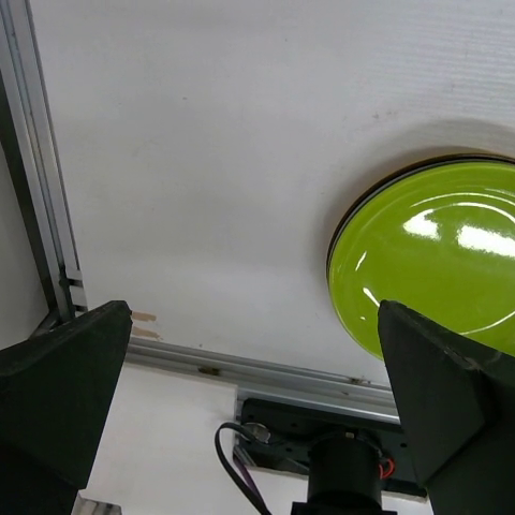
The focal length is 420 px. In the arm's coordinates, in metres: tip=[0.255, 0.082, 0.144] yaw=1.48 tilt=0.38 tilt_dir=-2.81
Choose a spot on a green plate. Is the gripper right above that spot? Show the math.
Green plate: pixel (480, 244)
Going straight down, the gripper lands at: (292, 181)
Gap right in the image ≈ 0.116 m
Gap up in the image ≈ -0.031 m
Image right, in the arm's axes = (cos(yaw), sin(yaw)) = (cos(1.48), sin(1.48)) = (0.091, 0.996)
Image up, in the arm's axes = (-sin(yaw), cos(yaw)) = (-0.996, 0.091)
Move = gap right × image right + gap up × image up = 0.116 × (0.091, 0.996) + (-0.031) × (-0.996, 0.091) = (0.041, 0.113) m
Goal = tip + move = (0.255, 0.082) + (0.041, 0.113) = (0.296, 0.195) m
Distance to move = √(0.041² + 0.113²) = 0.120 m
Lined up (within 0.02 m)? 0.120 ≥ 0.02, so no
